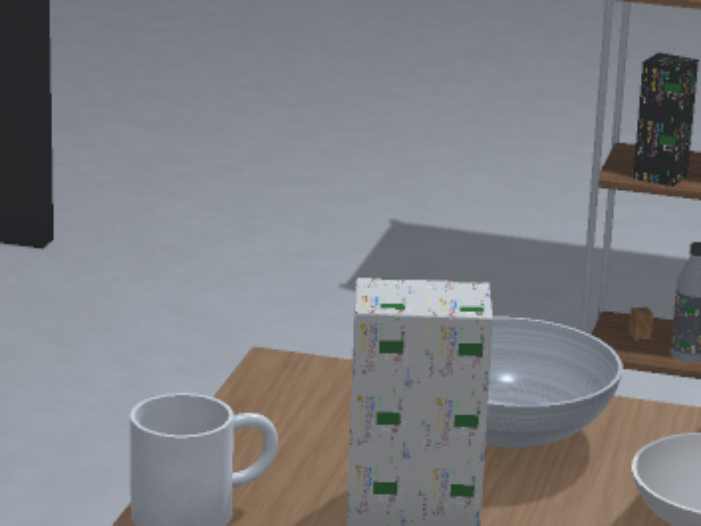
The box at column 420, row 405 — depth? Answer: About 4.8 feet
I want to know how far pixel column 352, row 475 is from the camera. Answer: About 4.8 feet
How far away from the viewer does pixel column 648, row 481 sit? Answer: About 5.0 feet
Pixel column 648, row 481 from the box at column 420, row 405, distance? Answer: About 0.6 feet
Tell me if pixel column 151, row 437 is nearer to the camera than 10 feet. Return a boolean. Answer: True
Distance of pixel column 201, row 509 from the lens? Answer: About 4.8 feet
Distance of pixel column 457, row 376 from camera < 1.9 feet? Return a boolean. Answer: False
